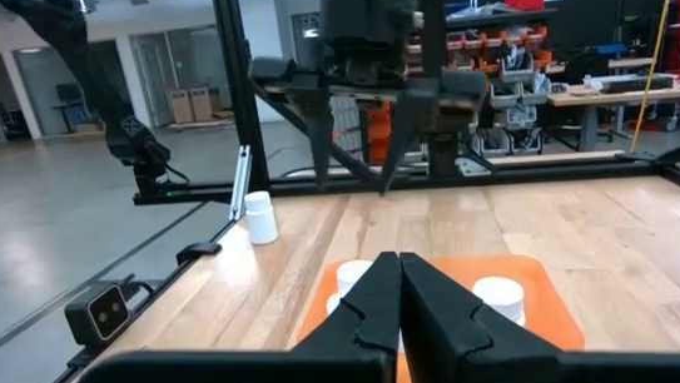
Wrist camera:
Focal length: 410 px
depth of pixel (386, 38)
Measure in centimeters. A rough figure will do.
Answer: Close to 26 centimeters.
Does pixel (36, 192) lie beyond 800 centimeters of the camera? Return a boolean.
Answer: False
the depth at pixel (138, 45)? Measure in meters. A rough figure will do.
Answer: The camera is 4.66 meters from pixel (138, 45).
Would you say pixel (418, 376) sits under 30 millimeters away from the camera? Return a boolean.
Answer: False
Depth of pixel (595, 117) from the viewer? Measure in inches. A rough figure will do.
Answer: 91 inches.
